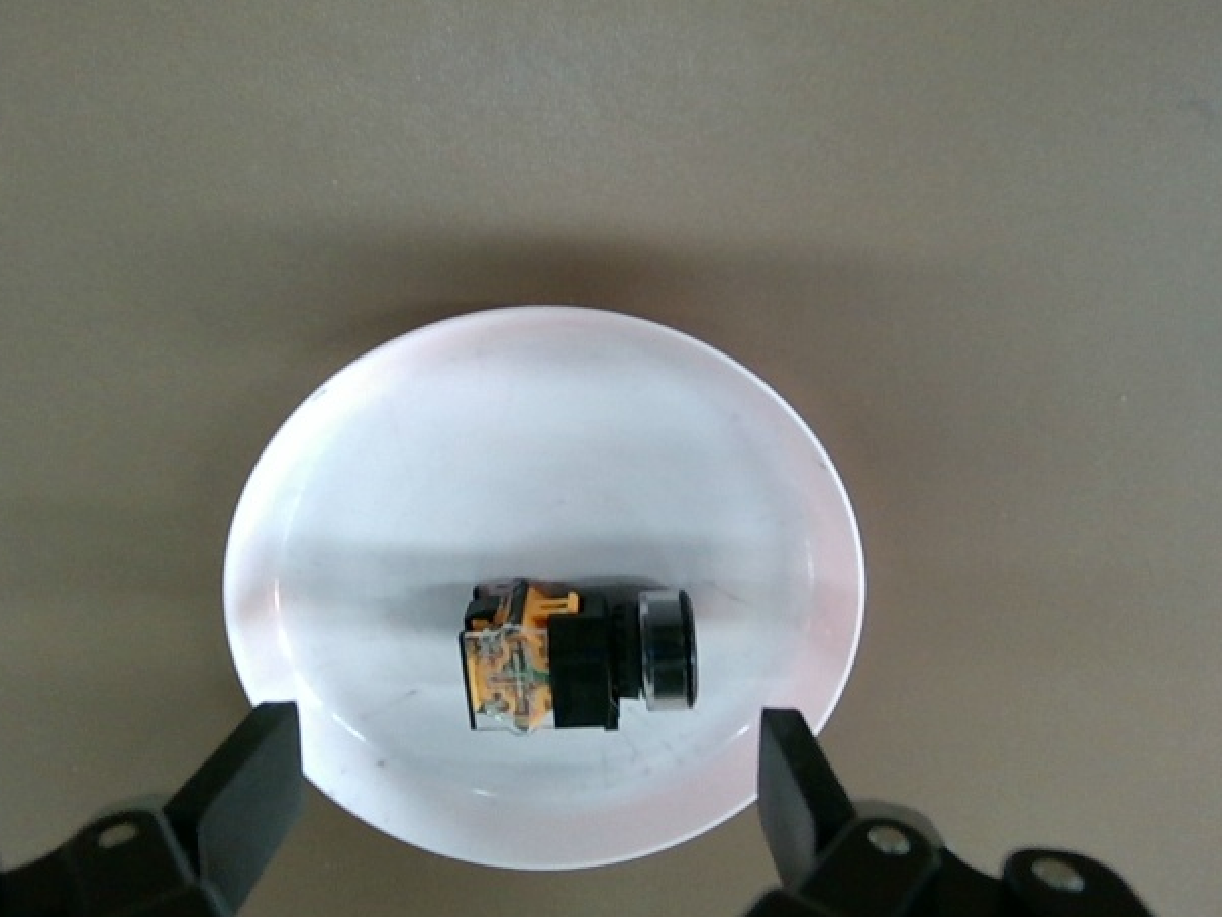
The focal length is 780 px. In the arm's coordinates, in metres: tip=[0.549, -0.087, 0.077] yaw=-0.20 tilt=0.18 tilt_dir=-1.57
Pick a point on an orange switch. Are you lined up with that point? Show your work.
Orange switch: pixel (568, 657)
Where the gripper would land: (540, 559)
Offset right in the image ≈ 0.007 m
Offset up in the image ≈ -0.016 m
Image right, in the arm's axes = (cos(yaw), sin(yaw)) = (cos(-0.20), sin(-0.20)) = (0.980, -0.199)
Image up, in the arm's axes = (-sin(yaw), cos(yaw)) = (0.199, 0.980)
Move = offset right × image right + offset up × image up = 0.007 × (0.980, -0.199) + (-0.016) × (0.199, 0.980) = (0.004, -0.017) m
New position = tip + move = (0.549, -0.087) + (0.004, -0.017) = (0.553, -0.104) m
Length of the move = √(0.004² + (-0.017)²) = 0.017 m
Lined up (within 0.02 m)? 0.017 < 0.02, so yes
